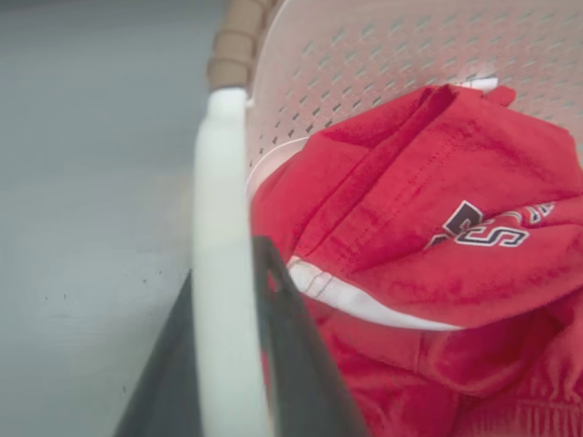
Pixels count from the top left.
From the viewpoint of this photo, pixel column 47, row 80 is 195 mm away.
Pixel column 170, row 6 has a depth from the camera of 218 mm.
The range from the camera to the letters seen at column 480, row 226 is 169 mm.
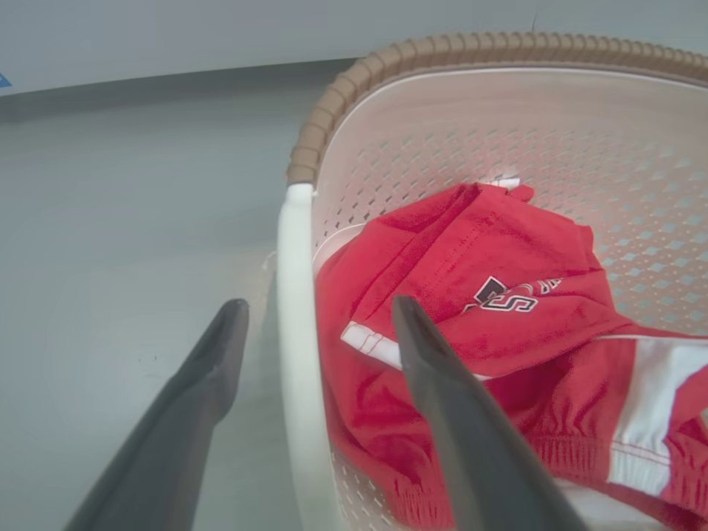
From the viewpoint of this photo, pixel column 265, row 69 is 276 mm away.
Pixel column 264, row 166 has a depth from the camera of 264 mm.
The range from the camera to pixel column 220, row 39 is 237 mm.
